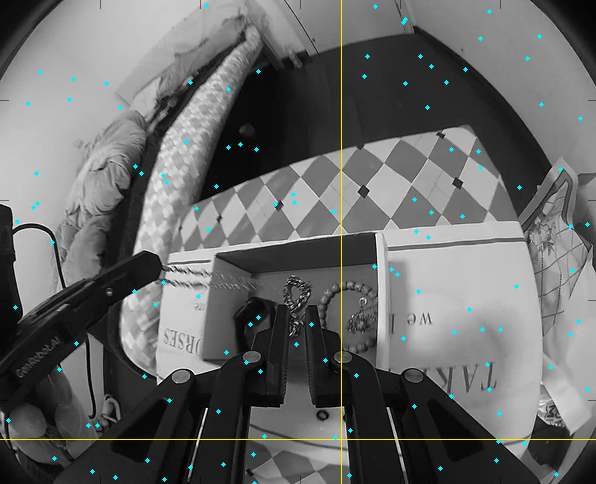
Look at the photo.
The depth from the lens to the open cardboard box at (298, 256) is 236 mm.
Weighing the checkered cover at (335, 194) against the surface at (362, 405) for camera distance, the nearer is the surface at (362, 405).
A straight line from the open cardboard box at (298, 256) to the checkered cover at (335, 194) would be 105 mm long.
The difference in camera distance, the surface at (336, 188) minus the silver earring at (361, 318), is 67 mm.
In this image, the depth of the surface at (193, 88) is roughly 749 mm.
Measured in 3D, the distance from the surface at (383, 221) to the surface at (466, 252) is 101 mm.
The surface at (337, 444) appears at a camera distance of 180 mm.
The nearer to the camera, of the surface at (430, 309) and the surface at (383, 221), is the surface at (430, 309).
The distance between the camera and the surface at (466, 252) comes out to 190 mm.
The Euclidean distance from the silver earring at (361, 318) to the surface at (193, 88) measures 1091 mm.
